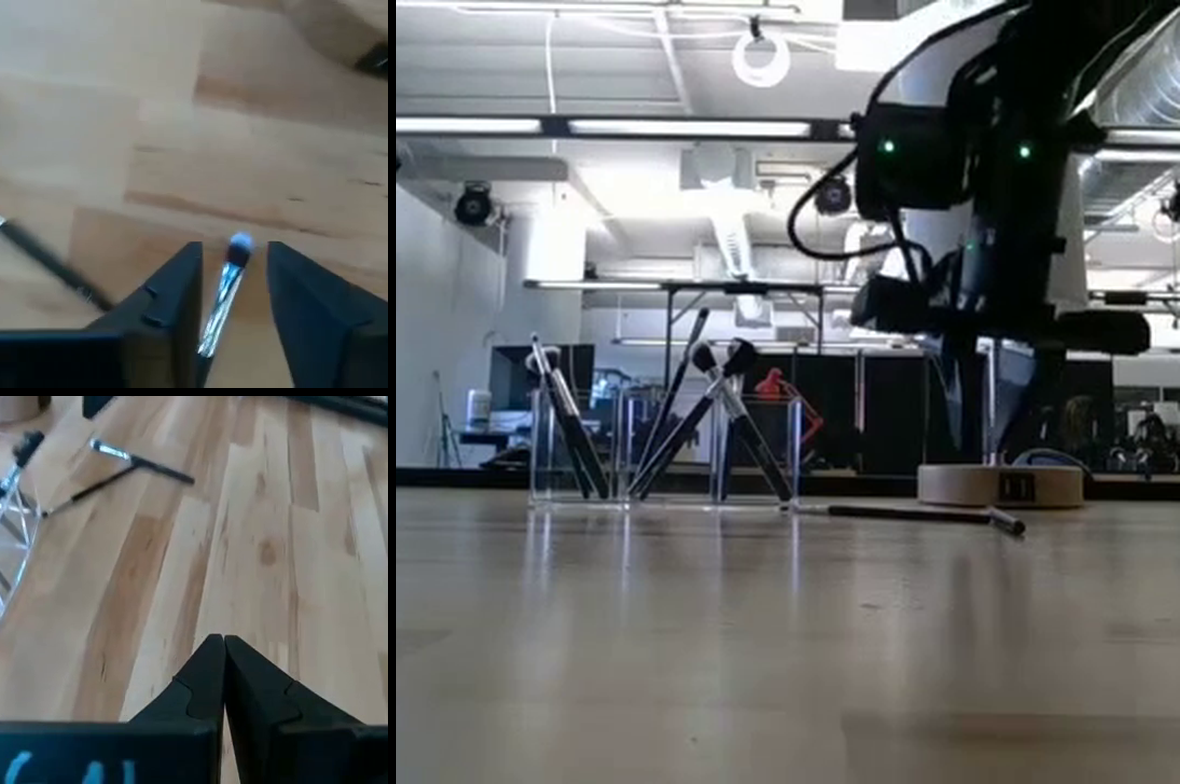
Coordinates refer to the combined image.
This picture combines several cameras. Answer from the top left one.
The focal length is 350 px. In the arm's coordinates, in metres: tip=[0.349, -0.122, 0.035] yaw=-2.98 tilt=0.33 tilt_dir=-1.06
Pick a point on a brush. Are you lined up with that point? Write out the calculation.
Brush: at (224, 290)
Where the gripper would land: (243, 232)
Gap right in the image ≈ -0.008 m
Gap up in the image ≈ -0.025 m
Image right, in the arm's axes = (cos(yaw), sin(yaw)) = (cos(-2.98), sin(-2.98)) = (-0.987, -0.161)
Image up, in the arm's axes = (-sin(yaw), cos(yaw)) = (0.161, -0.987)
Move = gap right * image right + gap up * image up = -0.008 * (-0.987, -0.161) + (-0.025) * (0.161, -0.987) = (0.004, 0.026) m
New position = tip + move = (0.349, -0.122) + (0.004, 0.026) = (0.353, -0.096) m
Distance to move = sqrt(0.004^2 + 0.026^2) = 0.026 m
Lined up (within 0.02 m)? 0.026 >= 0.02, so no
